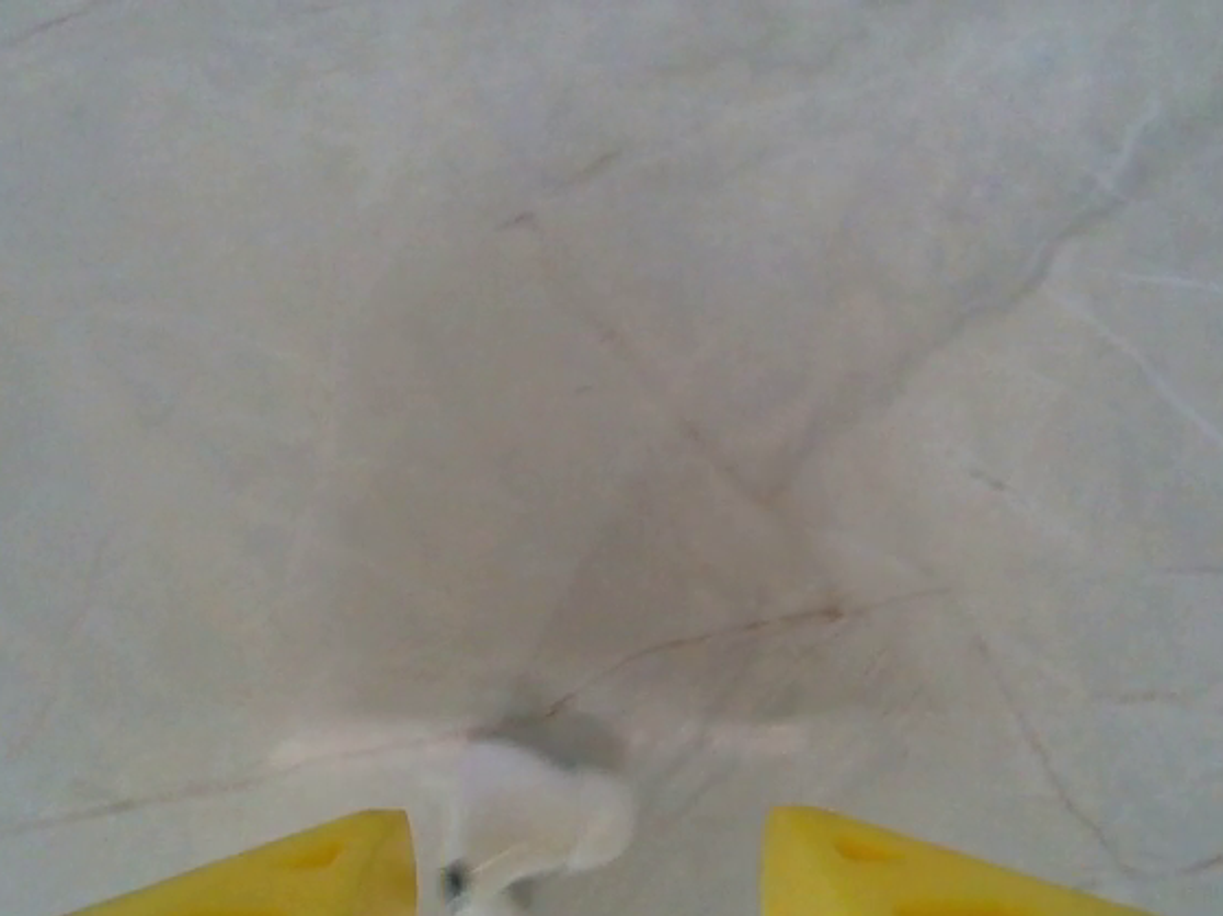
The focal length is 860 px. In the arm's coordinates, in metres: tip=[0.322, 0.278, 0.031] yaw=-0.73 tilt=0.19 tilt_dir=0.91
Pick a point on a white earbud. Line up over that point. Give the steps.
White earbud: at (520, 825)
Going straight down, the gripper lands at: (585, 771)
Offset right in the picture ≈ -0.008 m
Offset up in the picture ≈ -0.006 m
Picture right, in the arm's axes = (cos(yaw), sin(yaw)) = (cos(-0.73), sin(-0.73)) = (0.745, -0.667)
Picture up, in the arm's axes = (-sin(yaw), cos(yaw)) = (0.667, 0.745)
Move = offset right × picture right + offset up × picture up = -0.008 × (0.745, -0.667) + (-0.006) × (0.667, 0.745) = (-0.010, 0.001) m
Goal = tip + move = (0.322, 0.278) + (-0.010, 0.001) = (0.312, 0.279) m
Distance to move = √((-0.010)² + 0.001²) = 0.010 m
Lined up before moving (within 0.02 m)? 0.010 < 0.02, so yes
